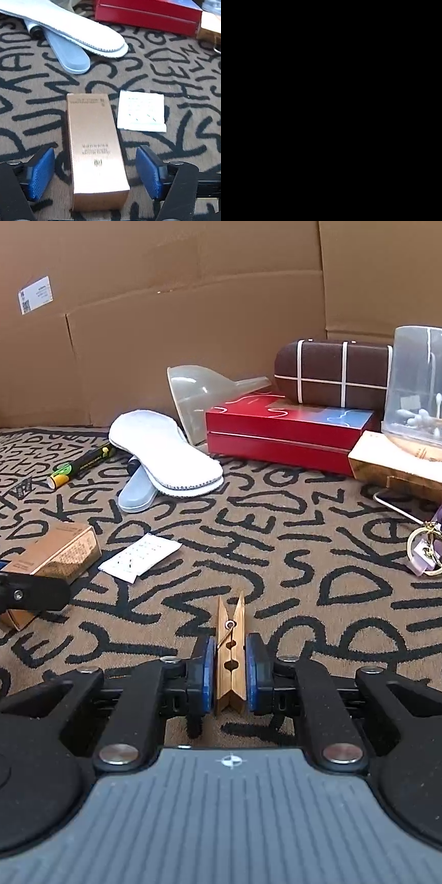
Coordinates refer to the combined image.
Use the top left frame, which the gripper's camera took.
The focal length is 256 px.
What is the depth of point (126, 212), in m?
0.144
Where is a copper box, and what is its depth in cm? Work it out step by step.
Position in the image: (95, 149)
Edges: (69, 153), (121, 150)
Size in pixels = sqrt((121 - 69)^2 + (153 - 150)^2) = 52 px
Real size: about 3.0 cm
Depth = focal length * real size / size in pixels = 256 * 3.0 / 52 = 14.8 cm
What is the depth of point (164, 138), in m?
0.195
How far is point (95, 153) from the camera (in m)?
0.145
